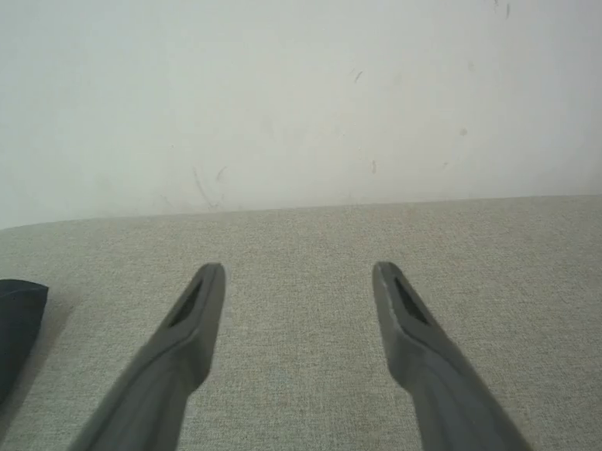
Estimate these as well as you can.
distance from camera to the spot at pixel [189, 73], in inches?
around 19.5 inches

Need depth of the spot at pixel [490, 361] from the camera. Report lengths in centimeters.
around 24.4 centimeters

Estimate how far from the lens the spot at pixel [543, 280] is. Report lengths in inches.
around 12.1 inches

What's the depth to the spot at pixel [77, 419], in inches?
around 9.1 inches

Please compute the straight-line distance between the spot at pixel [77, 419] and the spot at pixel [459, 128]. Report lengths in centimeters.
around 53.8 centimeters

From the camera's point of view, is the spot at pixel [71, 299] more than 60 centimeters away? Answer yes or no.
no

